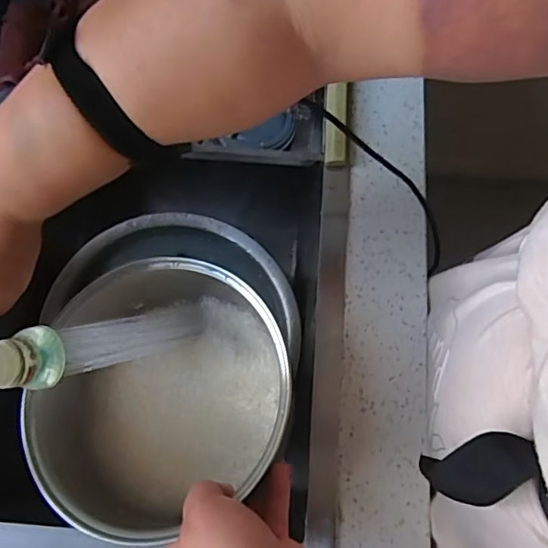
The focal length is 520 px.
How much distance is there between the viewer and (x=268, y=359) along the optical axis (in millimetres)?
455

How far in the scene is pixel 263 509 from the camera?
1.211 feet

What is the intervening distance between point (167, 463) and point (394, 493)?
0.20 meters

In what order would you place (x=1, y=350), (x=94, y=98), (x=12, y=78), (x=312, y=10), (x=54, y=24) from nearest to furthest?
(x=312, y=10), (x=94, y=98), (x=1, y=350), (x=12, y=78), (x=54, y=24)

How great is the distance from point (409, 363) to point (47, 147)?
344 mm

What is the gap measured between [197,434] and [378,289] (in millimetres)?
209

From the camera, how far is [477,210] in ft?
1.73

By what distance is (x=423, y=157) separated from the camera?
515 mm

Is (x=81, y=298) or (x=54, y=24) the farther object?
(x=54, y=24)

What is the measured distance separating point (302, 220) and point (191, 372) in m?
0.32

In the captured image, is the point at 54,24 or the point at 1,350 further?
the point at 54,24

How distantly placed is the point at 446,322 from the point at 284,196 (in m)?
0.37

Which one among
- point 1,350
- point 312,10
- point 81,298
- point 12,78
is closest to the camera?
point 312,10

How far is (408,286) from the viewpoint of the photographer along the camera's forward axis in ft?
1.59

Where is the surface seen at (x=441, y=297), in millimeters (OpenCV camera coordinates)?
(143, 20, 446)

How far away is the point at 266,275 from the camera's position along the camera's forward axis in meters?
0.60

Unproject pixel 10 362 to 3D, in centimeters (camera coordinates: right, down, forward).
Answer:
(-15.9, 5.3, 31.2)

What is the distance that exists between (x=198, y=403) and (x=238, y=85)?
0.30m

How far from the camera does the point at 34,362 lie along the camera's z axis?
0.32 meters

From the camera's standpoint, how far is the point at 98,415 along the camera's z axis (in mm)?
464

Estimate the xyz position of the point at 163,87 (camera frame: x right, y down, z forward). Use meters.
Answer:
(-0.052, -0.087, 0.242)

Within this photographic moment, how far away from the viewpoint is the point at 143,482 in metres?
0.44

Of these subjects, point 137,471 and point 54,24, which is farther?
point 54,24
